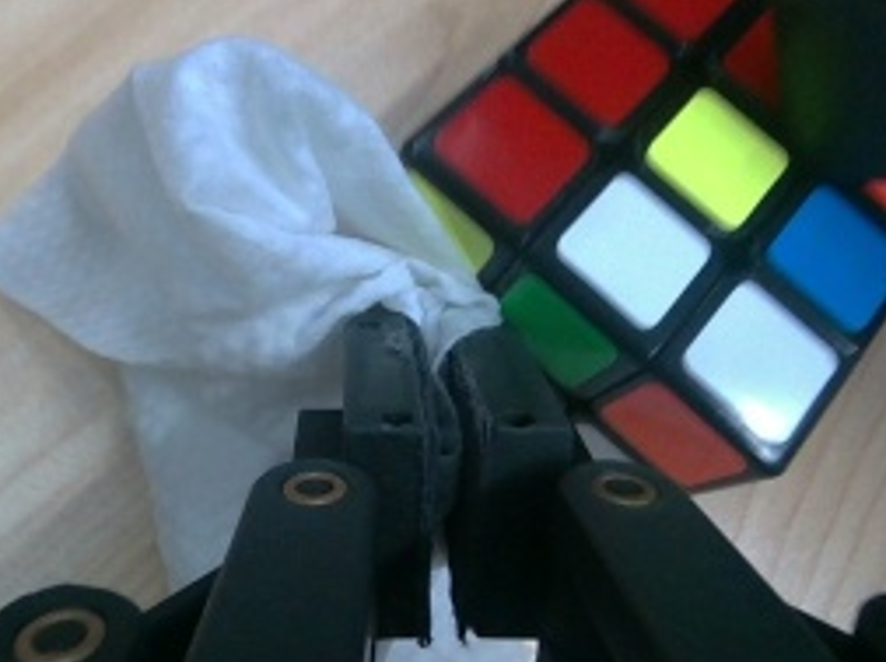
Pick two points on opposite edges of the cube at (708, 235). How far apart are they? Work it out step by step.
Real span ≈ 5.4 cm
Endpoints: (499, 63), (856, 357)
Span in the image = √((856 - 499)² + (357 - 63)²) = 462 px
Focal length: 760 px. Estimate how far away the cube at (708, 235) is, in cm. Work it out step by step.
Depth = focal length × real span / span in the image = 760 × 5.4 / 462 = 8.9 cm
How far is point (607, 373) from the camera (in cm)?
9.0
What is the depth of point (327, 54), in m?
0.157
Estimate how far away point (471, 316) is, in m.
0.090
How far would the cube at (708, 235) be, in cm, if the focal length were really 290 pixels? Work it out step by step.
Depth = focal length × real span / span in the image = 290 × 5.4 / 462 = 3.4 cm
